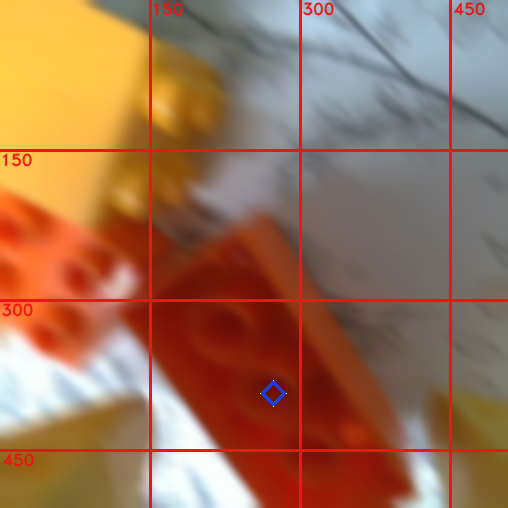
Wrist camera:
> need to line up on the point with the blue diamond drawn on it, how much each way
left: 0.4 cm, then up: 0.8 cm
